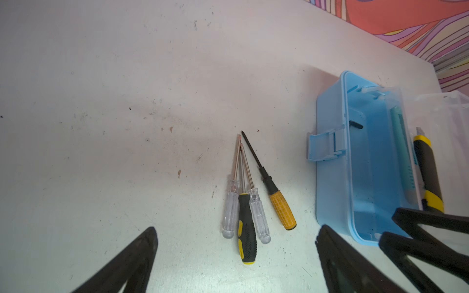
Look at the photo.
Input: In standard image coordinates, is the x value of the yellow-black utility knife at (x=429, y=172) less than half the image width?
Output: no
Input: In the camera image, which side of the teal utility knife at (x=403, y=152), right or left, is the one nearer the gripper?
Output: left
